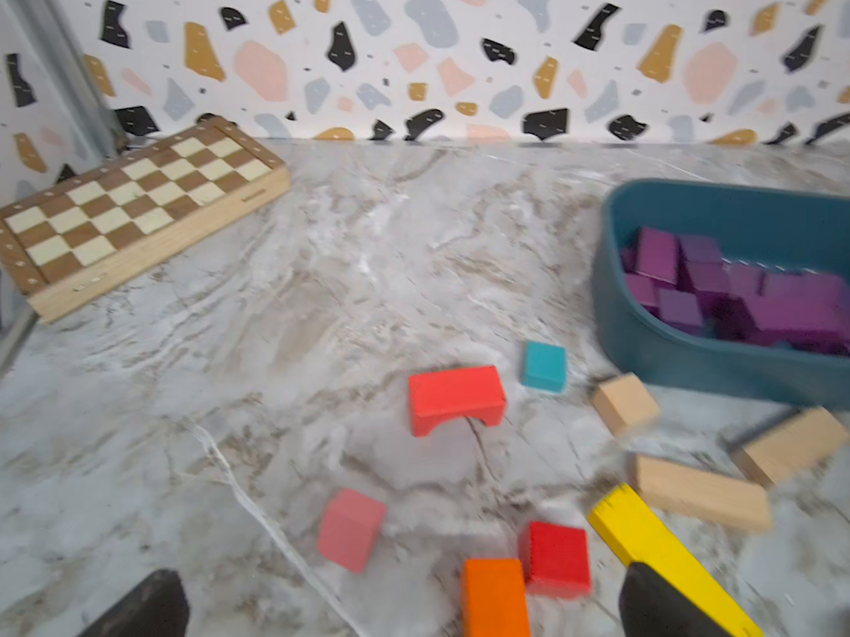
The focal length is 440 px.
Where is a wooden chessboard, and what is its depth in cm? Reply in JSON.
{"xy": [76, 239], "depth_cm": 35.0}
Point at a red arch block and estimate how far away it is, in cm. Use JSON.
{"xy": [451, 393], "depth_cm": 27.3}
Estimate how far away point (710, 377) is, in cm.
29.4
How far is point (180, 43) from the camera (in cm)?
45.3
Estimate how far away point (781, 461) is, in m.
0.269
